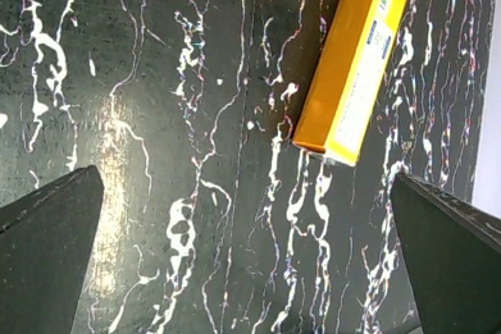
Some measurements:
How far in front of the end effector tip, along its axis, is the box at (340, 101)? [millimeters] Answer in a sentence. The box at (340, 101) lies ahead of the gripper tips, along the gripper axis, by 200 millimeters.
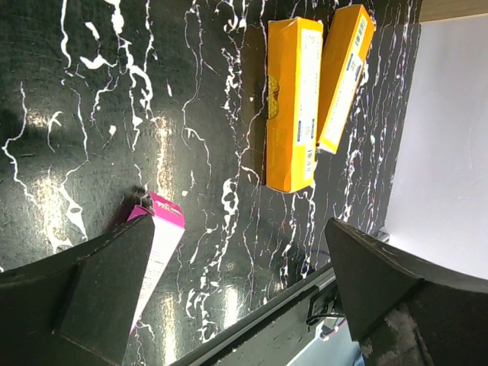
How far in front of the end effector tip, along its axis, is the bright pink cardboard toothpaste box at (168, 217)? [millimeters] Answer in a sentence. The bright pink cardboard toothpaste box at (168, 217) lies ahead of the gripper tips, along the gripper axis, by 55 millimeters.
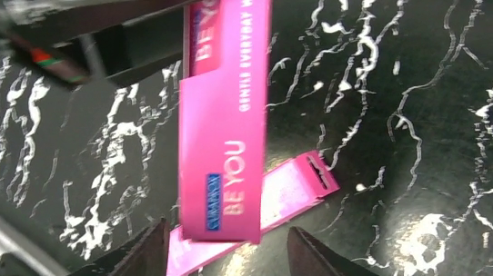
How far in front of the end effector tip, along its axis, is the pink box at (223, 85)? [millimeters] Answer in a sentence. The pink box at (223, 85) lies ahead of the gripper tips, along the gripper axis, by 31 millimeters.
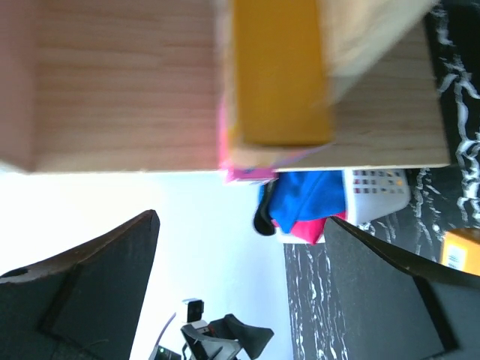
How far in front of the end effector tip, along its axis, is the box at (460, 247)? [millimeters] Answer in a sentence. The box at (460, 247) lies ahead of the gripper tips, along the gripper axis, by 40 millimeters.
